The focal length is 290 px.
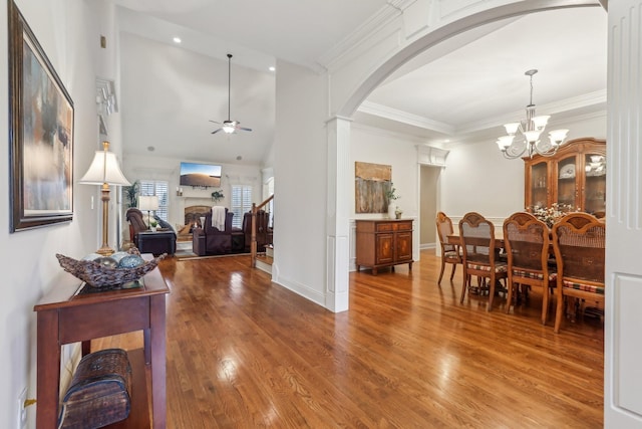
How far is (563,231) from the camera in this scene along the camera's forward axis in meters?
2.63

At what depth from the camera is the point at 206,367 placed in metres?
2.11

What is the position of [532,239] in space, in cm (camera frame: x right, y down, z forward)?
(214, 25, 293)

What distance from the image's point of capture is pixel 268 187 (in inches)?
475

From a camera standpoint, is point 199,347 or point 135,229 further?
point 135,229

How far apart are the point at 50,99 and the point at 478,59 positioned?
13.3ft

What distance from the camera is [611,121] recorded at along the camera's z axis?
53.6 inches

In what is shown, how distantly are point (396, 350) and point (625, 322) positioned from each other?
4.76 feet

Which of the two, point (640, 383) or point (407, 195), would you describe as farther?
point (407, 195)

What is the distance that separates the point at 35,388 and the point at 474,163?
7363mm

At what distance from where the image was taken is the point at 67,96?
1.75m

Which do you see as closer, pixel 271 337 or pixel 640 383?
pixel 640 383

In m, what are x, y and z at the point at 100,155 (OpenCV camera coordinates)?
(-1.50, -0.40, 1.96)

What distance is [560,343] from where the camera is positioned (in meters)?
2.48

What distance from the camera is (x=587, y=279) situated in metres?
2.57

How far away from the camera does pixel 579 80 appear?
402 cm

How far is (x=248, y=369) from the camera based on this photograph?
2.08 meters

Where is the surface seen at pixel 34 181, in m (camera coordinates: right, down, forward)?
(-1.19, -0.14, 1.20)

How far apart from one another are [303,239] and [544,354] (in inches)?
106

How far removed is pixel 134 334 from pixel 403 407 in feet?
7.99

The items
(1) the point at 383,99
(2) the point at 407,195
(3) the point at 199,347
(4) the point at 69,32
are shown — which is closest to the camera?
(4) the point at 69,32

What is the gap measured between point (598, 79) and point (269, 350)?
214 inches

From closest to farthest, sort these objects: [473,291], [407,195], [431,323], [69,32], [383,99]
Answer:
1. [69,32]
2. [431,323]
3. [473,291]
4. [383,99]
5. [407,195]
